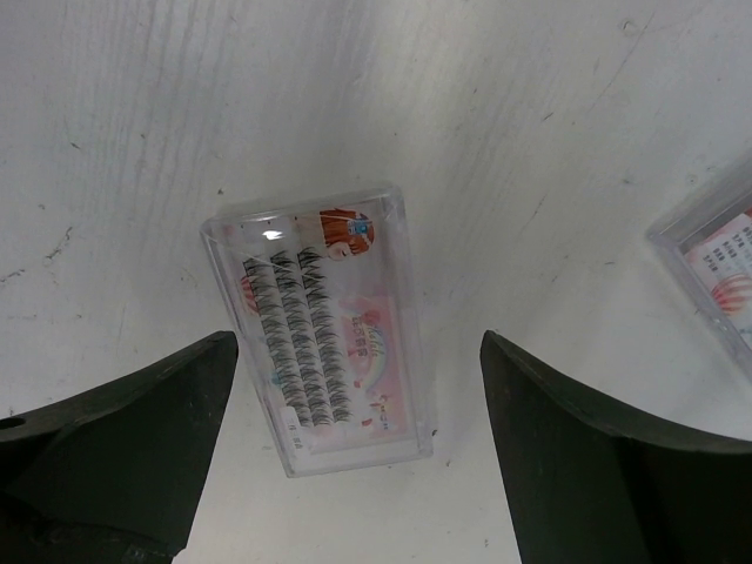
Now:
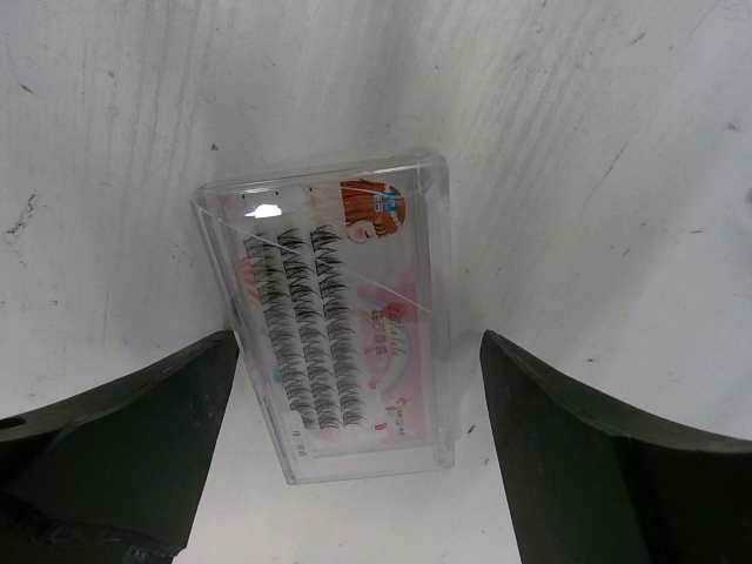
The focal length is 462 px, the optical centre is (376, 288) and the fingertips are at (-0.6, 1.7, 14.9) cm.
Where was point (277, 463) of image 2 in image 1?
[277, 458]
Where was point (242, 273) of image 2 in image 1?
[242, 289]
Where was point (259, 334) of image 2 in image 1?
[257, 341]
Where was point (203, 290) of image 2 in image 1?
[207, 306]
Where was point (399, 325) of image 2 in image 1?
[377, 329]
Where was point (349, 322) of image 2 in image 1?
[334, 328]
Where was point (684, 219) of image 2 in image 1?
[598, 253]
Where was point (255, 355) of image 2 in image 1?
[255, 360]
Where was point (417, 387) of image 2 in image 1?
[396, 384]
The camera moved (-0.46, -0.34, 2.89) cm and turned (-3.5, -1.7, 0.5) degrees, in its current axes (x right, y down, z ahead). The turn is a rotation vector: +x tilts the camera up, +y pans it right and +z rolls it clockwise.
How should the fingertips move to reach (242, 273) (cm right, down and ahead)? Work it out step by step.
Same point in image 1: (242, 289)
Lens distortion: small, but the point shifts too little to triangulate reliably
Depth by eye ≈ 13.3 cm
Right of the camera = (x − centre x) × depth / focal length = (242 − 376) × 13.3 / 462 = -3.9 cm
Down from the camera = (y − centre y) × depth / focal length = (273 − 288) × 13.3 / 462 = -0.4 cm
Offset = (right, down, depth) − fingertips = (-3.9, -0.4, 13.3) − (-0.6, 1.7, 14.9) = (-3.3, -2.1, -1.6) cm
Would the fingertips close on that exact spot? no
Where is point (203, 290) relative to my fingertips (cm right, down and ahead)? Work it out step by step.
Same point in image 1: (207, 306)
Lens distortion: small, but the point shifts too little to triangulate reliably
Depth by eye ≈ 13.6 cm
Right of the camera = (x − centre x) × depth / focal length = (203 − 376) × 13.6 / 462 = -5.1 cm
Down from the camera = (y − centre y) × depth / focal length = (290 − 288) × 13.6 / 462 = 0.1 cm
Offset = (right, down, depth) − fingertips = (-5.1, 0.1, 13.6) − (-0.6, 1.7, 14.9) = (-4.5, -1.6, -1.3) cm
Would the fingertips close on that exact spot? no
